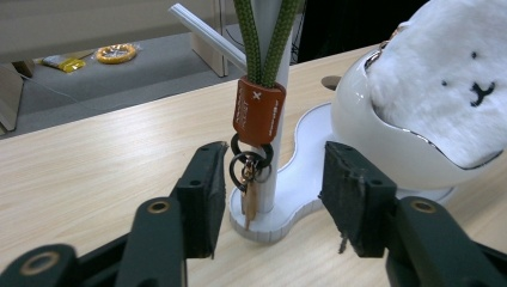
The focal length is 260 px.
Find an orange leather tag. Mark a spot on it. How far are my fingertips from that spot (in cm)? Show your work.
Where the fingertips would meet: pixel (275, 160), depth ≈ 11.4 cm
Orange leather tag: pixel (260, 99), depth ≈ 12.6 cm
Ahead = object depth - fingertip depth = 12.6 - 11.4 = 1.2 cm
Right of the fingertips ≈ -0.6 cm
Down from the fingertips ≈ -2.9 cm
Total distance = sqrt(ahead^2 + right^2 + down^2) = sqrt(1.2^2 + (-0.6)^2 + (-2.9)^2) = 3.2 cm
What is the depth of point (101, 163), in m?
0.270
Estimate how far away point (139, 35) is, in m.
1.348
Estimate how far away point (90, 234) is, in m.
0.210
